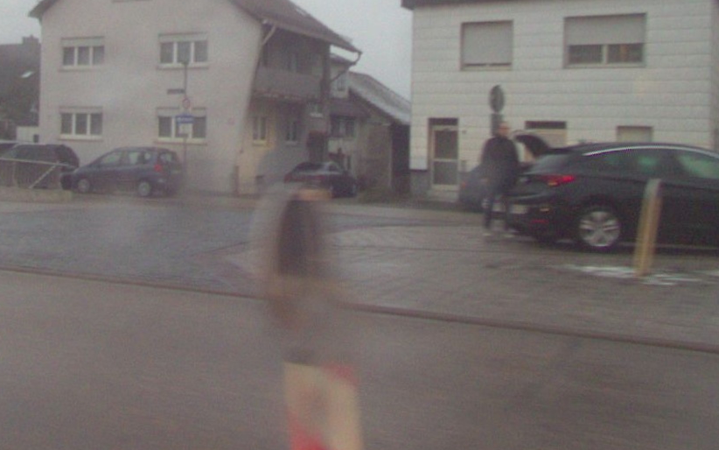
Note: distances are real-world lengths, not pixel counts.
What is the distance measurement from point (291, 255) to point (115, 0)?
25.8 m

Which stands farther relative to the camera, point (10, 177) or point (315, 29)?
point (315, 29)

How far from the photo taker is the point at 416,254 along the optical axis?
1075 centimetres

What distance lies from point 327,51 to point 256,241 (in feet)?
97.6

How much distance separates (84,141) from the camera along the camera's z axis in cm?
3370

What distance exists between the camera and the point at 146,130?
3266 centimetres

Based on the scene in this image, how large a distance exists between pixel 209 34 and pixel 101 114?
18.8 ft

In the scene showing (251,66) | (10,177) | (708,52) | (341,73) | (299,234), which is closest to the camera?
(299,234)

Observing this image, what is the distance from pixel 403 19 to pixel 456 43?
195 centimetres

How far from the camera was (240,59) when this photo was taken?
3108 cm

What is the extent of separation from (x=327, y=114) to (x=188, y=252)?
3067cm

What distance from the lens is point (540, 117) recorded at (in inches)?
1114

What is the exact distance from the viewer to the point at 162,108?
32.3 m

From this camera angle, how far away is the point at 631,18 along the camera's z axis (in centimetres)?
2722

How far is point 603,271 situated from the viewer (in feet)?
32.8

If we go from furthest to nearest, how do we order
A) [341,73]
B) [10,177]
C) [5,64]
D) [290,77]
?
[5,64] > [341,73] > [290,77] > [10,177]

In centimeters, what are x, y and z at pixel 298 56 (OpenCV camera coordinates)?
(-257, -699, 3736)

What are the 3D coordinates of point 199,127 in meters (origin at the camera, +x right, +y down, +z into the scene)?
(-5.92, -3.51, 32.26)

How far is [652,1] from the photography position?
26.8 m

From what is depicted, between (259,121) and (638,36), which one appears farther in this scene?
(259,121)

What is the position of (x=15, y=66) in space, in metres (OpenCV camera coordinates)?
(-21.08, -9.26, 50.57)

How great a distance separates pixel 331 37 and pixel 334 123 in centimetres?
691

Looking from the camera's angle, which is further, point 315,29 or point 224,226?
point 315,29
